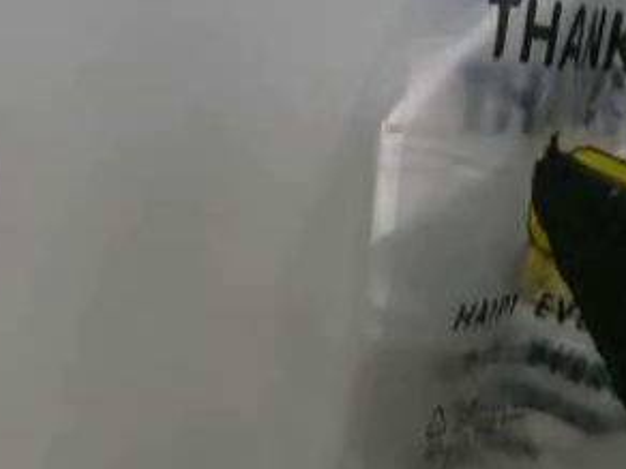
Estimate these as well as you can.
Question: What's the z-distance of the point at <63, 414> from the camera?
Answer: 49.3 cm

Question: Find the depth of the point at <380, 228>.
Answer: 44.0 cm

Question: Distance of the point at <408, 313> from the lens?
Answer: 45.0 cm

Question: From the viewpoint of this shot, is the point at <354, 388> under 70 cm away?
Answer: yep

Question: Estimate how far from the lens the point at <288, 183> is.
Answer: 47.0 cm

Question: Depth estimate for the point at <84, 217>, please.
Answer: 45.6 cm

